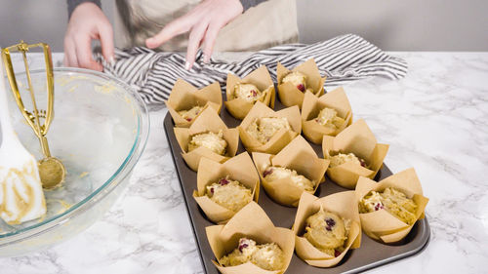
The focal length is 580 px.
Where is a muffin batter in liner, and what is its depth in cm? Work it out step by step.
Position in the image: (382, 216)
Edge pixels: (373, 238), (411, 168)
Span in the image = sqrt((411 - 373)^2 + (238 - 168)^2) = 80 px
Real span: about 8.5 cm
Distance = focal length * real span / span in the image = 580 * 8.5 / 80 = 61.6 cm
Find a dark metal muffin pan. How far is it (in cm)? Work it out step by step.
Position in the image: (287, 217)
Edge pixels: (178, 176), (412, 254)
Span in the image = sqrt((412 - 178)^2 + (254 - 176)^2) = 247 px
Real span: about 26.2 cm
Distance = focal length * real span / span in the image = 580 * 26.2 / 247 = 61.5 cm
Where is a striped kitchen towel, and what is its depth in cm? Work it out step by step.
Position in the image: (200, 75)
Edge pixels: (106, 72), (402, 60)
Span in the image = sqrt((402 - 106)^2 + (72 - 60)^2) = 296 px
Real span: about 47.7 cm
Distance = focal length * real span / span in the image = 580 * 47.7 / 296 = 93.5 cm
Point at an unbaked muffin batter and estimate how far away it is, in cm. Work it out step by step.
Position in the image: (256, 255)
Edge pixels: (221, 258), (282, 256)
Span in the image = sqrt((282 - 221)^2 + (258 - 256)^2) = 61 px
Real span: about 6.3 cm
Distance = focal length * real span / span in the image = 580 * 6.3 / 61 = 59.9 cm
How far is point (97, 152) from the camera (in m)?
0.718
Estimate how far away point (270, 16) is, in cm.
102.9
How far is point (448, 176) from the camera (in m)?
0.755
